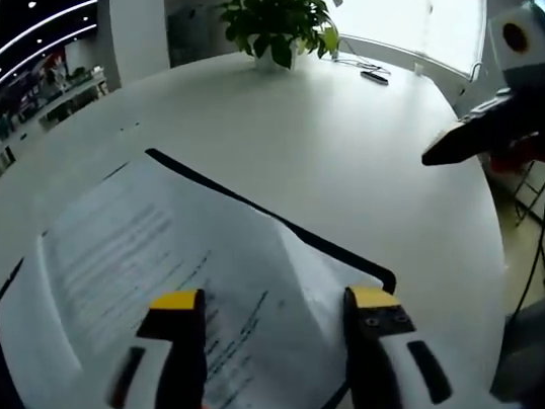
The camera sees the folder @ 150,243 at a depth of 15 centimeters.
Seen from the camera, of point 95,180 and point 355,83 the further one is point 355,83.
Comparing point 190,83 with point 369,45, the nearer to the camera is point 190,83.
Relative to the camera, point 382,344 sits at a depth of 6 centimeters.
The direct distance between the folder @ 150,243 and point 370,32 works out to 231 centimeters.
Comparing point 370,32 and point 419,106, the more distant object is point 370,32.
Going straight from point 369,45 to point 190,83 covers 187 centimeters.
